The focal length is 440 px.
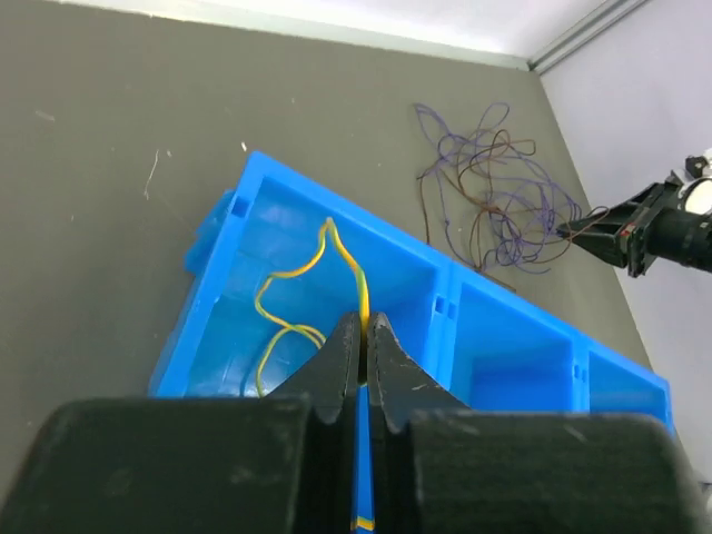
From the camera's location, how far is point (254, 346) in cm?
32.1

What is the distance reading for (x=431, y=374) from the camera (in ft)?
0.876

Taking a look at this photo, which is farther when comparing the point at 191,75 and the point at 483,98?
the point at 483,98

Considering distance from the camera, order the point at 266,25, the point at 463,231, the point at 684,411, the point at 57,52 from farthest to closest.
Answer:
the point at 684,411, the point at 463,231, the point at 266,25, the point at 57,52

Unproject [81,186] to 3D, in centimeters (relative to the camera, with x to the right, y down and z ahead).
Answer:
(-18.8, -5.5, 29.0)

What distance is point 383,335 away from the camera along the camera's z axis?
0.119m

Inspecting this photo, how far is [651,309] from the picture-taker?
2.120 ft

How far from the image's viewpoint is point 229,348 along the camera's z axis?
0.310m

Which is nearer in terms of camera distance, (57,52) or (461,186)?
(57,52)

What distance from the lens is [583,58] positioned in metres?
0.682

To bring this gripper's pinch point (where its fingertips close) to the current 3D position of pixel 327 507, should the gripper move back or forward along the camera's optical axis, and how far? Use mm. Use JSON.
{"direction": "back", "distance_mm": 94}

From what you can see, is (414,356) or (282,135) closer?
(414,356)

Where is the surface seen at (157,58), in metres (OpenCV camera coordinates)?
(-0.164, -0.168, 0.345)

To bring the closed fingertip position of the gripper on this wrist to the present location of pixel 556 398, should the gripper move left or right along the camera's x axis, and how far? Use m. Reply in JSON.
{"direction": "right", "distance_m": 0.158}

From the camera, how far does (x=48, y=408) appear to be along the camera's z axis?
0.814 feet

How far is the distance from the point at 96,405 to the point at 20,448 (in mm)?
277

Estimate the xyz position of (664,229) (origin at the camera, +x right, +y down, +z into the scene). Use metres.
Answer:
(0.332, -0.042, 0.471)

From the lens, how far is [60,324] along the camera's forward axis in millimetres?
262

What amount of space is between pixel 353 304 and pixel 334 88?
0.227 meters

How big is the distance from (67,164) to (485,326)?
33.5 cm

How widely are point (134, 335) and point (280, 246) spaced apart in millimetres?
112

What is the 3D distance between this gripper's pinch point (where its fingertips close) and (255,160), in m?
0.133

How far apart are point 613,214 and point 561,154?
185mm

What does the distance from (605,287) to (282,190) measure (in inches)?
22.20

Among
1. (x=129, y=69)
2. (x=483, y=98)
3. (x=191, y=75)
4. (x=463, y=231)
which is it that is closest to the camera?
(x=129, y=69)

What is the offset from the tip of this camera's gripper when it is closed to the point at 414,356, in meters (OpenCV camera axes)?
(0.033, 0.037, 0.128)

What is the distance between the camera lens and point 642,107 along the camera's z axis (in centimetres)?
64.2
